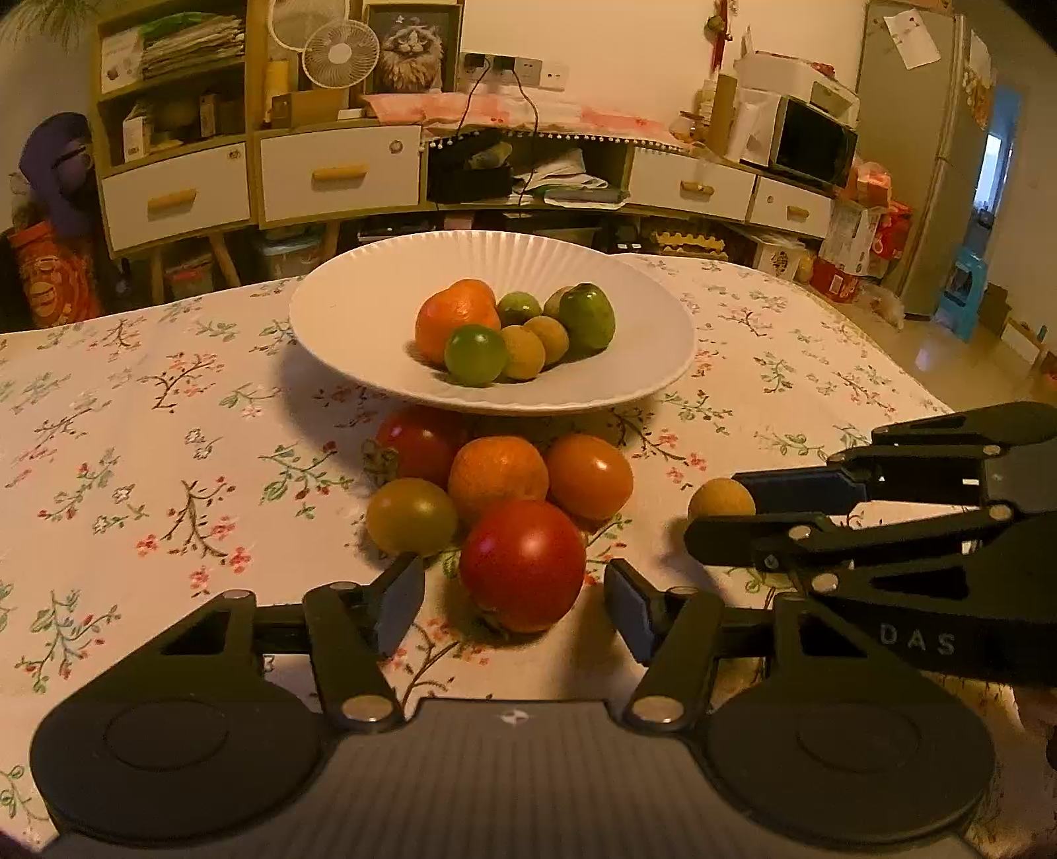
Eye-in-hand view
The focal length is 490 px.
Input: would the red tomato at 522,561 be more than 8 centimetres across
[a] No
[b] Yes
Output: a
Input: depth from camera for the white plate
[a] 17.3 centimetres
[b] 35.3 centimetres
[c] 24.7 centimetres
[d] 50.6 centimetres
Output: c
